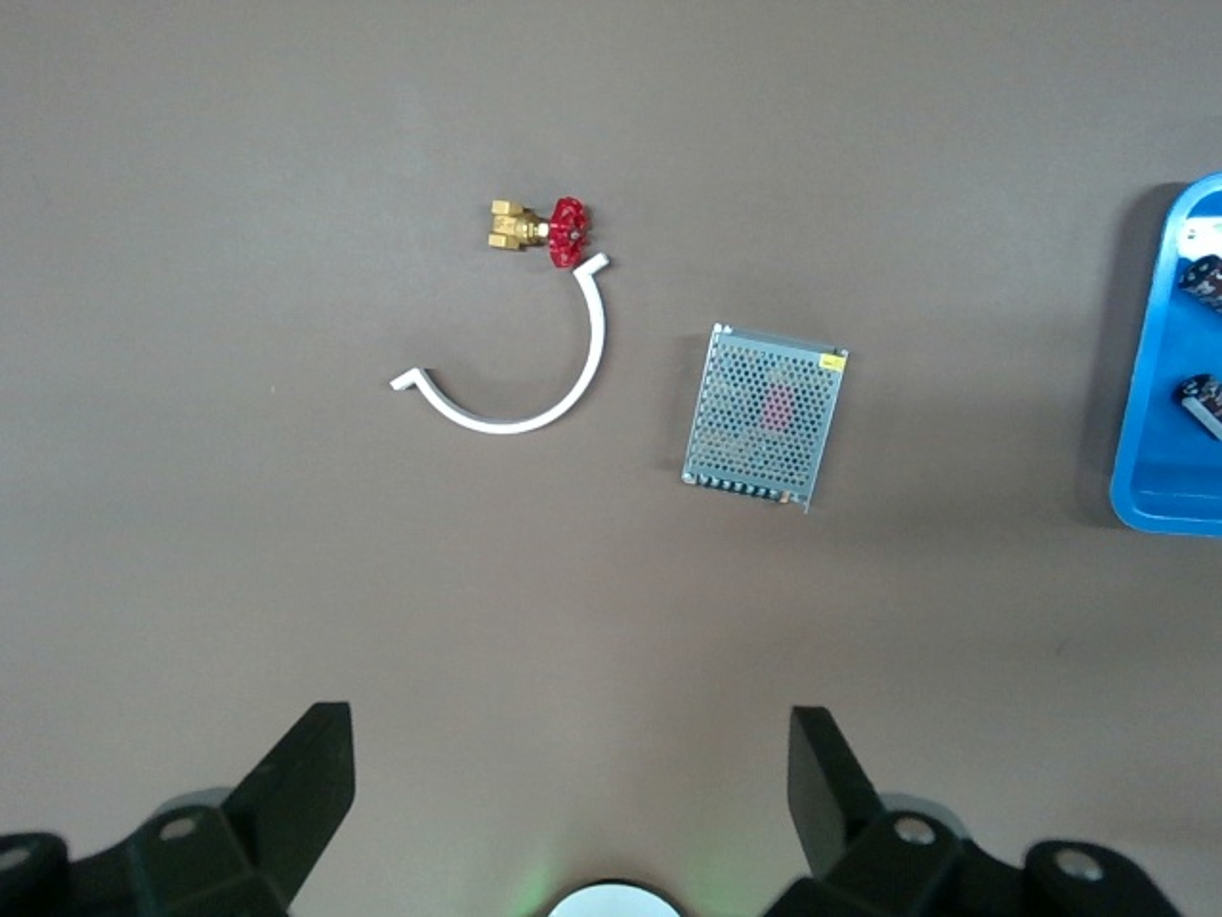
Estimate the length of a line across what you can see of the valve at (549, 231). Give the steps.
Physical span ≈ 7.3 cm
Endpoints: (492, 228), (585, 234)
Span in the image = sqrt((585 - 492)^2 + (234 - 228)^2) = 93 px
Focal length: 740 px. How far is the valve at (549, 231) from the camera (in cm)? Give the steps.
Distance = focal length * physical span / span in the image = 740 * 7.3 / 93 = 58.1 cm
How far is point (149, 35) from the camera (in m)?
0.567
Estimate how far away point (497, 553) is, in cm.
64.0
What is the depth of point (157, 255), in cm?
60.3
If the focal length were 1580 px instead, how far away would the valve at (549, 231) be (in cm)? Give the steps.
Distance = focal length * physical span / span in the image = 1580 * 7.3 / 93 = 124.0 cm
